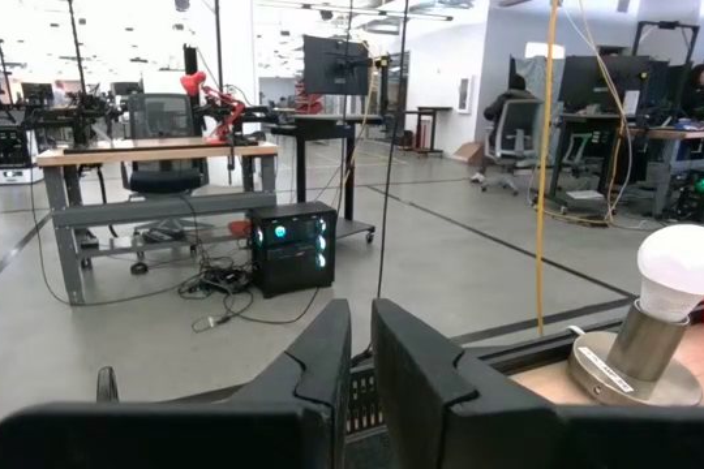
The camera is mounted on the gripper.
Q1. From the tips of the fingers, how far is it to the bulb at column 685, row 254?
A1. 0.334 meters

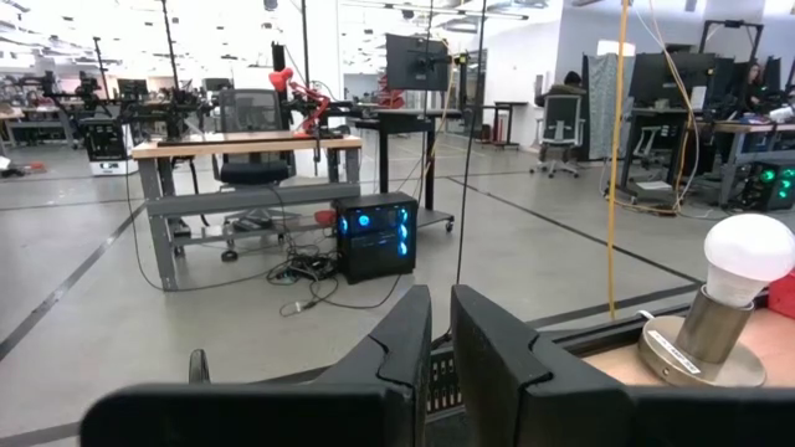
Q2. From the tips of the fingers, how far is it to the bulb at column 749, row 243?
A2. 0.334 meters

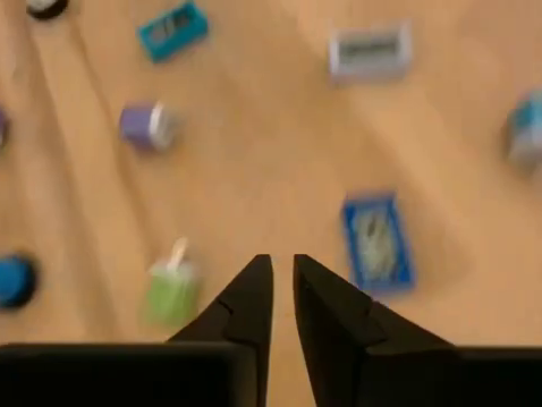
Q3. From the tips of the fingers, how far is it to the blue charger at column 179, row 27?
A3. 0.303 meters

